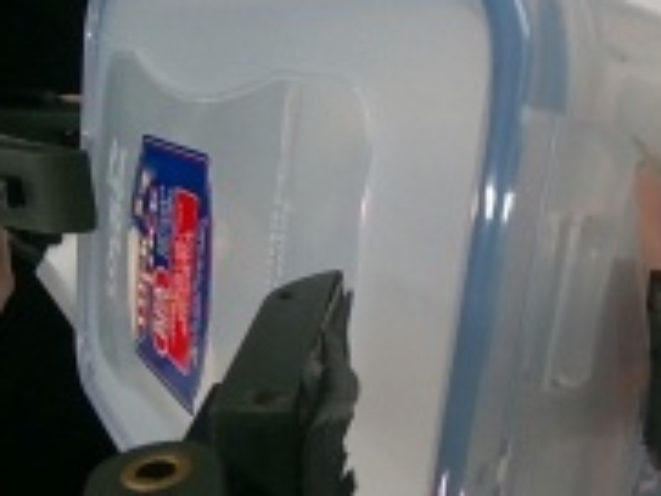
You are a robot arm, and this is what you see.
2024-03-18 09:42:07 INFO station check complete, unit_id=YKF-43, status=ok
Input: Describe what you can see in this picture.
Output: A clear plastic item with a blue strip along its rim fills most of the slightly blurry view, and a colourful label is stuck on its flat face. Dark gripper parts reach in from the left and the bottom. The area at the far left is mostly black.
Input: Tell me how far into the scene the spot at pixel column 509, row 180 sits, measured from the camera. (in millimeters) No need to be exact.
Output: Looks like 83 mm.
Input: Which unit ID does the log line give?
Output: The log line gives the unit ID as YKF-43.
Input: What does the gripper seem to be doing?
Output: Handling a plastic storage box
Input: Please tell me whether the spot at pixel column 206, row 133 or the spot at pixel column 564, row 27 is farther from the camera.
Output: The spot at pixel column 206, row 133 is the farther one.
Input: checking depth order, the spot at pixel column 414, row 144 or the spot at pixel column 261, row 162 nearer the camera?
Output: The spot at pixel column 414, row 144, by the look of it.
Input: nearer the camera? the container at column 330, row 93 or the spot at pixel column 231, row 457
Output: The spot at pixel column 231, row 457, I think.
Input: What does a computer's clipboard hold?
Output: Data that was copied or cut
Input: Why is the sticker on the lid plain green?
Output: The sticker isn't plain green; it is blue and red with pale lettering.
